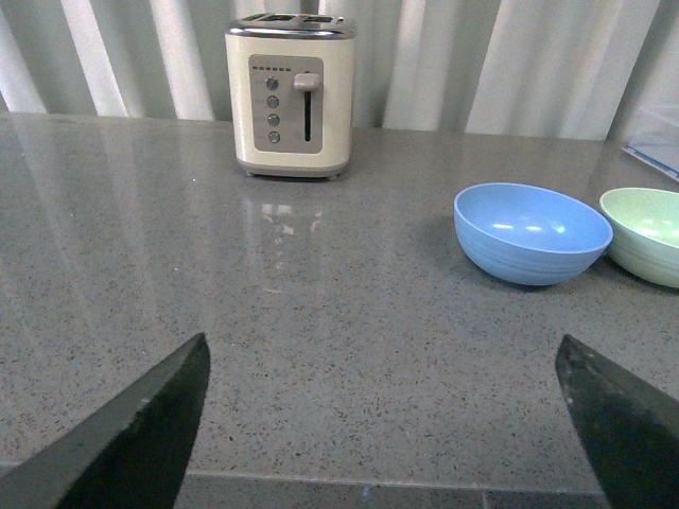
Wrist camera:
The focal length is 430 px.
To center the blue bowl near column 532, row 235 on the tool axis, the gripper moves 7 inches to the right and 5 inches down.
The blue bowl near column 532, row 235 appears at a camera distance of 17 inches.
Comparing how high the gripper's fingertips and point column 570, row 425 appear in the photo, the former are higher.
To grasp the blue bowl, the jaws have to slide right.
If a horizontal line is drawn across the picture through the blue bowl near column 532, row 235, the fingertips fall below it.
